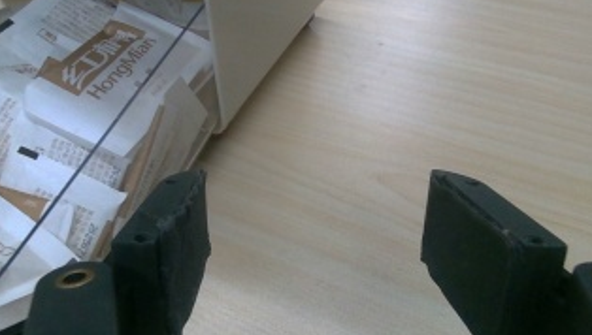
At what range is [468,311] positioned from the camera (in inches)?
3.25

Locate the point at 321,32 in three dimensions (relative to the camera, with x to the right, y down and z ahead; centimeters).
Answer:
(1.7, -9.4, 28.6)

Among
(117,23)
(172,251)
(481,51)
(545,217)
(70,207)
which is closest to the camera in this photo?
(172,251)

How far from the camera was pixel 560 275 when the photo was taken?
2.74 inches

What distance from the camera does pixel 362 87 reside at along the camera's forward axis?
0.818 feet

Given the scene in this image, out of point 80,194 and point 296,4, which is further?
point 296,4

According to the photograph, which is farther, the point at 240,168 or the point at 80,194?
the point at 240,168

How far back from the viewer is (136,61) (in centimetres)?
16.3

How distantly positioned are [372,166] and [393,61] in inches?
3.65

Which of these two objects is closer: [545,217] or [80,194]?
[80,194]

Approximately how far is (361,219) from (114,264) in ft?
0.448

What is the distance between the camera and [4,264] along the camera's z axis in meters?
0.122

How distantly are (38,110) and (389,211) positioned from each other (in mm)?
152

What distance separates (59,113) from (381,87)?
0.176 m

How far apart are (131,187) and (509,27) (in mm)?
283

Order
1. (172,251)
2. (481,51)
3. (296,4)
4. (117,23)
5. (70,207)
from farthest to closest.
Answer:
(481,51) → (296,4) → (117,23) → (70,207) → (172,251)

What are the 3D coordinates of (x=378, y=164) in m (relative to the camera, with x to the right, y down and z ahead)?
(0.042, -0.001, 0.211)

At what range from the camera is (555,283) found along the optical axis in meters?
0.070

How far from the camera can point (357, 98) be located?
0.798 ft

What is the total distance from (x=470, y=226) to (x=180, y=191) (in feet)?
0.197

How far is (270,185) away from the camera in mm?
200

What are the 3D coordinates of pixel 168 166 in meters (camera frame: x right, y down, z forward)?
(-0.051, 0.000, 0.162)

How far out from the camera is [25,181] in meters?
0.143
